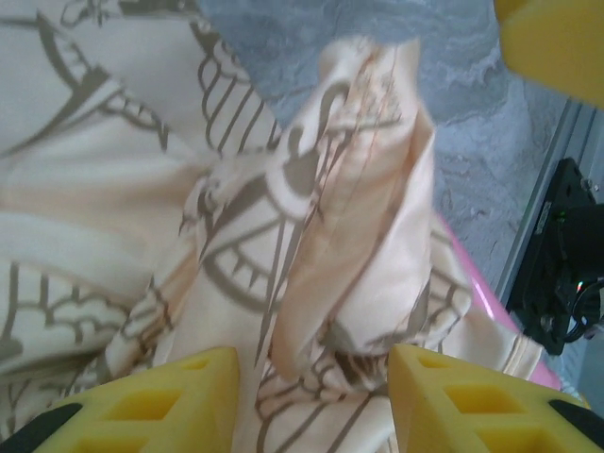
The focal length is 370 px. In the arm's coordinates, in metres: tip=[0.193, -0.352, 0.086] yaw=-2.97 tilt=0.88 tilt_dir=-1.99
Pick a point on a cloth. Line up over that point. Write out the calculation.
Cloth: pixel (162, 209)
Going straight down, the gripper lands at: (291, 362)
Gap right in the picture ≈ -0.032 m
Gap up in the picture ≈ 0.045 m
Picture right, in the arm's axes = (cos(yaw), sin(yaw)) = (cos(-2.97), sin(-2.97)) = (-0.985, -0.171)
Picture up, in the arm's axes = (-sin(yaw), cos(yaw)) = (0.171, -0.985)
Move = gap right * picture right + gap up * picture up = -0.032 * (-0.985, -0.171) + 0.045 * (0.171, -0.985) = (0.039, -0.039) m
Goal = tip + move = (0.193, -0.352) + (0.039, -0.039) = (0.232, -0.391) m
Length of the move = sqrt(0.039^2 + (-0.039)^2) = 0.055 m
Lined up before moving (within 0.02 m)? 0.055 >= 0.02, so no
